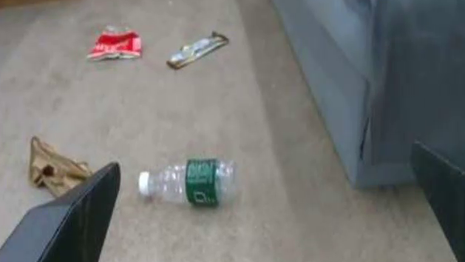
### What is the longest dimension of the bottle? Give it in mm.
175

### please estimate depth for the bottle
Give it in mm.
632

